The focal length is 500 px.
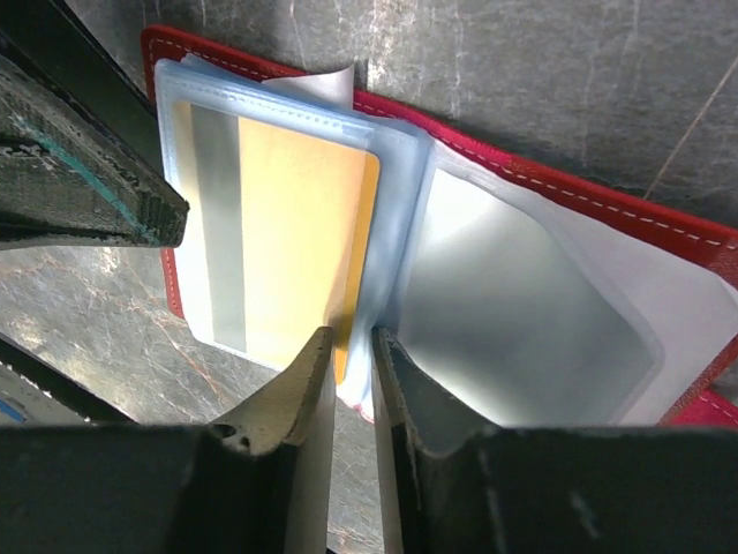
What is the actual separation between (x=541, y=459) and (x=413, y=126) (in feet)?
0.30

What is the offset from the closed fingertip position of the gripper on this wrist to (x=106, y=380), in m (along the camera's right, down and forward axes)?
(-0.134, 0.037, 0.108)

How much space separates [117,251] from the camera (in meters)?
0.19

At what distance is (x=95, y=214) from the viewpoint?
11.1cm

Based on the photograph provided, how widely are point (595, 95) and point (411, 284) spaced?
0.199 feet

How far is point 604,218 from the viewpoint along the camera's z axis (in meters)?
0.10

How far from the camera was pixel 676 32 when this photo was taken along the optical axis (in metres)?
0.09

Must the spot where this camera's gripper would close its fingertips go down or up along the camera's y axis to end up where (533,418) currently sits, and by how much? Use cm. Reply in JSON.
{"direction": "down", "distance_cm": 2.1}

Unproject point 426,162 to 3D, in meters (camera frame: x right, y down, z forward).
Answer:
(0.013, -0.026, 0.113)

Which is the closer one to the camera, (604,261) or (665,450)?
(665,450)

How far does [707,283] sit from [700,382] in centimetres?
2.7

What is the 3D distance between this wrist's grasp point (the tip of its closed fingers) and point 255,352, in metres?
0.04

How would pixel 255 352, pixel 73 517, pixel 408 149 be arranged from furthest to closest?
pixel 255 352
pixel 408 149
pixel 73 517

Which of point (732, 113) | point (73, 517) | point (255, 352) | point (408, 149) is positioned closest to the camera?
point (73, 517)

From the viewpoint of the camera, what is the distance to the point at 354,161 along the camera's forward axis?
0.11m

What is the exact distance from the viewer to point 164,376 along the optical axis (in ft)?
0.75

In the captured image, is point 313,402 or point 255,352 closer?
point 313,402

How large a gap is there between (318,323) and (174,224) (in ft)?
0.17

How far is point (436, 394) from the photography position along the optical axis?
9.3 cm

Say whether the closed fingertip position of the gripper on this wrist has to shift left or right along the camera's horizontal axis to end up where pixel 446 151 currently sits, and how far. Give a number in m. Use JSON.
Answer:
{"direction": "right", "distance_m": 0.022}

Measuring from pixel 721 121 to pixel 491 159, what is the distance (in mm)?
41

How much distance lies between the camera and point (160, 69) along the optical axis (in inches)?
4.63

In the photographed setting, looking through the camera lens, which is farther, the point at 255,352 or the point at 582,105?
the point at 255,352

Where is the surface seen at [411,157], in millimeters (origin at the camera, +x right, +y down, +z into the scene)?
(9, -26, 110)

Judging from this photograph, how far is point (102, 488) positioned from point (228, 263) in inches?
4.80

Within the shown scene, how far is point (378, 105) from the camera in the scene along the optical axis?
0.370ft

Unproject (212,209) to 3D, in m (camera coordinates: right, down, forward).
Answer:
(-0.044, -0.019, 0.138)
